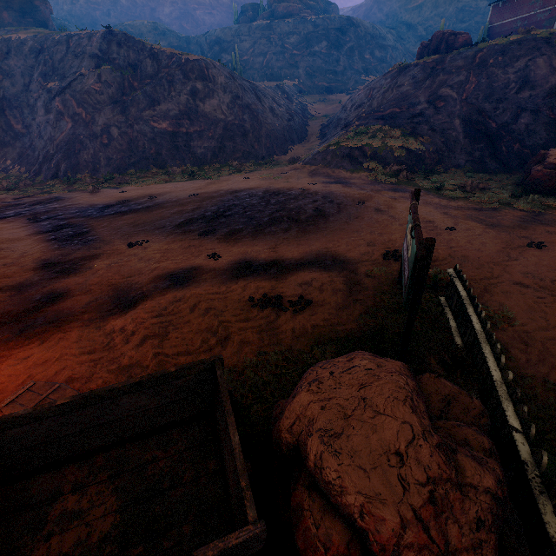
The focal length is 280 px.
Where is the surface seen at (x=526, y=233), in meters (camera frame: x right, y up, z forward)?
(8.55, 1.54, 9.58)

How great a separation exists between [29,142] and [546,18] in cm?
5464

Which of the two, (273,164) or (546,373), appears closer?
(546,373)

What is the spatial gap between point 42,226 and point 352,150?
19.8m

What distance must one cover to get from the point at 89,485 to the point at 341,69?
2456 inches

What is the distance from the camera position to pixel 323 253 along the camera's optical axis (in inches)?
356

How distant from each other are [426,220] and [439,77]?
1936cm

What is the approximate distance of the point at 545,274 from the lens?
23.8 ft

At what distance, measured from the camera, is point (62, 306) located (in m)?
7.10

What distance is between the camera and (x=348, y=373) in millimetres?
2715

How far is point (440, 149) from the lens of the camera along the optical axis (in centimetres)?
1961

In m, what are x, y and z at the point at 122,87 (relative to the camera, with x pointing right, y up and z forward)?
(-15.20, 18.69, 27.25)

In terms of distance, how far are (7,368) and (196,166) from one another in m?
23.5

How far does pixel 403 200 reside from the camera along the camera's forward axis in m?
13.9

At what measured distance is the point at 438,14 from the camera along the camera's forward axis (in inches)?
2221

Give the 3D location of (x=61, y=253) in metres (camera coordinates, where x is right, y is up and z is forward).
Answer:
(-7.95, 0.91, 10.20)

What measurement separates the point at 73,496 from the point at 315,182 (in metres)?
18.9

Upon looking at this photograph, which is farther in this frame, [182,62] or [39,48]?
[39,48]

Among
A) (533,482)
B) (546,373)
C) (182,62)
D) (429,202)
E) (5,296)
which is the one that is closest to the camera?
(533,482)

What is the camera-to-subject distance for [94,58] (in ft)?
95.5

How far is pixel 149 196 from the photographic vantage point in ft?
57.0

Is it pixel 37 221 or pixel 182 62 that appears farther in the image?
pixel 182 62

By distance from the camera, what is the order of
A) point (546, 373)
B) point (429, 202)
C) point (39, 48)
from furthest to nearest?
1. point (39, 48)
2. point (429, 202)
3. point (546, 373)
